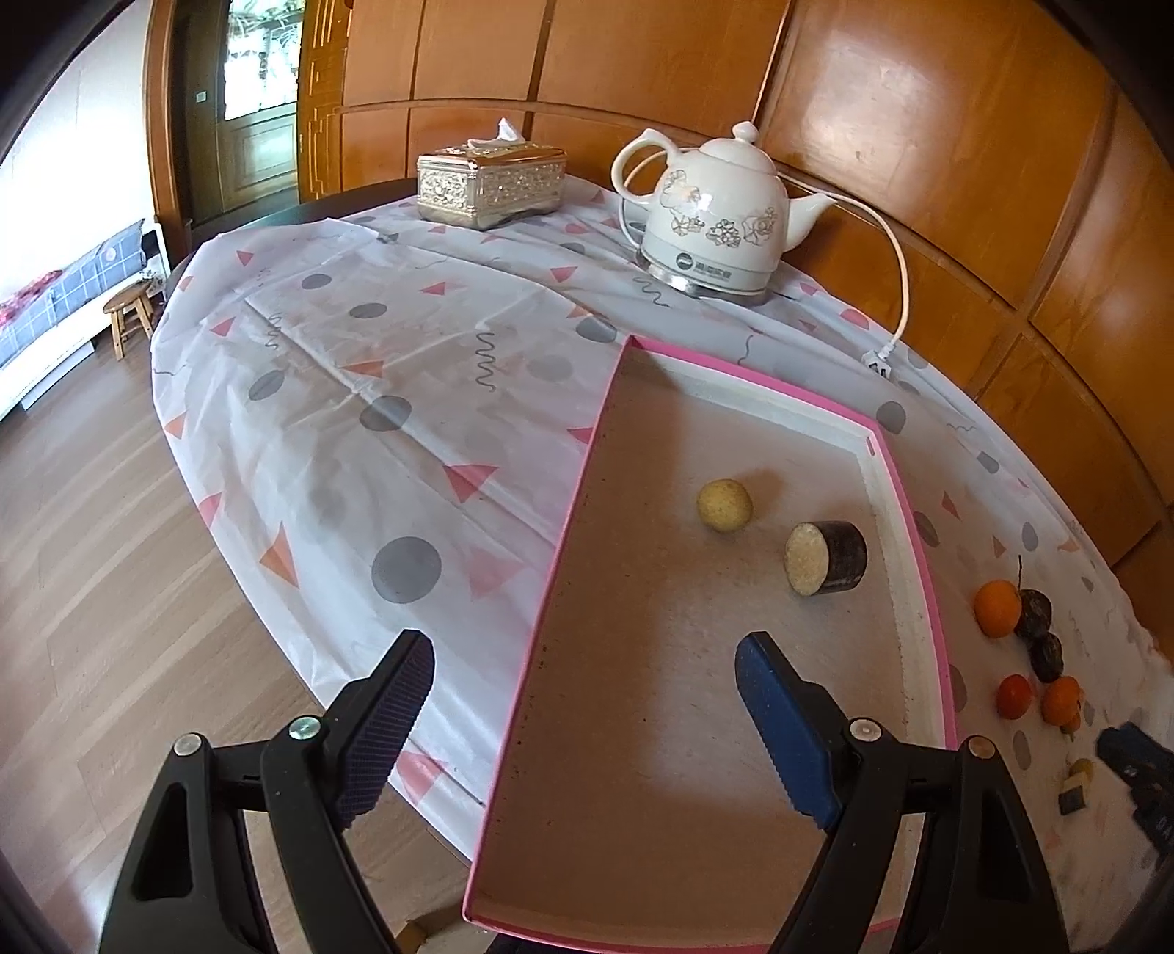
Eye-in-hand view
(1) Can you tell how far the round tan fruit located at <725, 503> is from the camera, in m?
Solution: 0.200 m
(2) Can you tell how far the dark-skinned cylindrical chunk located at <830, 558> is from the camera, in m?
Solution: 0.175 m
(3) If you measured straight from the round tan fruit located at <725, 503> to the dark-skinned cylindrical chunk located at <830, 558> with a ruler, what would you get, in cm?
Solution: 5.5 cm
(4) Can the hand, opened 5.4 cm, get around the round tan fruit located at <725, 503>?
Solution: Yes
